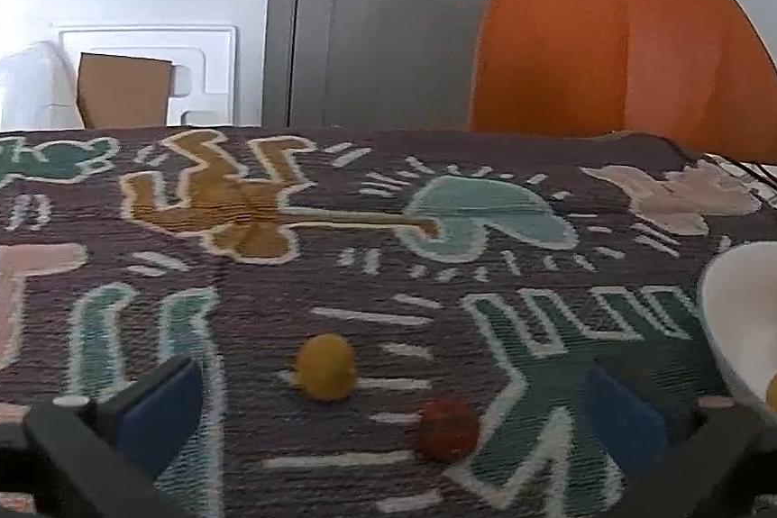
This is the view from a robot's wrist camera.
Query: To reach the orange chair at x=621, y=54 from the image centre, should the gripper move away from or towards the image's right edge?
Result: Towards
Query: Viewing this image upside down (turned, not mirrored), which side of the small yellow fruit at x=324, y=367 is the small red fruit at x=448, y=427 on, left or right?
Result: Left
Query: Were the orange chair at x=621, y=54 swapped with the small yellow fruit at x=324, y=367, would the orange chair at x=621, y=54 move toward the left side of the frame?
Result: Yes
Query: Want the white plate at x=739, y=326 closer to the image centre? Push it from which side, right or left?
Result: Right
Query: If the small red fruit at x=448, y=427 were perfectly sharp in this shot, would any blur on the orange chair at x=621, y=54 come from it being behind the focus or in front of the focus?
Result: Behind the focus
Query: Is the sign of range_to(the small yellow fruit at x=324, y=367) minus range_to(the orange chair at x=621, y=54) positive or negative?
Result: Negative
